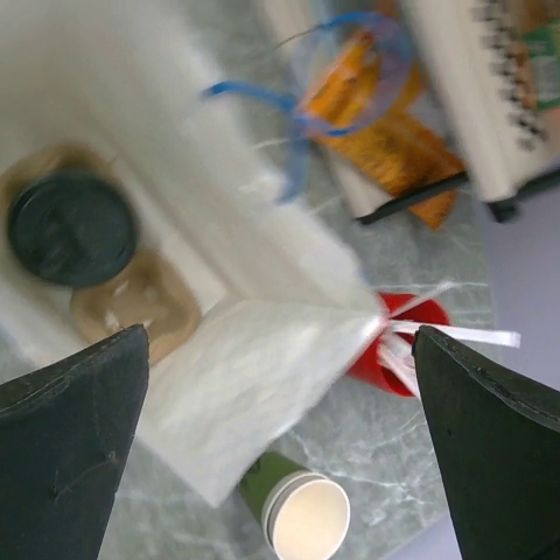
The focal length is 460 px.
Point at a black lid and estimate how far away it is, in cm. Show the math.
Location: (72, 233)
Opposite edges: (35, 181), (108, 278)
Apparent size = √((108 - 35)² + (278 - 181)²) = 121 px
Actual size ≈ 8.3 cm
Distance from the camera = focal length · actual size / apparent size = 460 · 8.3 / 121 = 31.6 cm
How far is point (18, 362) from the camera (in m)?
0.432
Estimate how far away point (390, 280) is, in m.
0.649
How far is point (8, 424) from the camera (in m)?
0.077
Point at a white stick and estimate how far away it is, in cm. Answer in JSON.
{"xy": [474, 335], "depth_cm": 46.2}
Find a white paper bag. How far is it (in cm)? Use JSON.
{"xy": [18, 76], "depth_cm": 36.1}
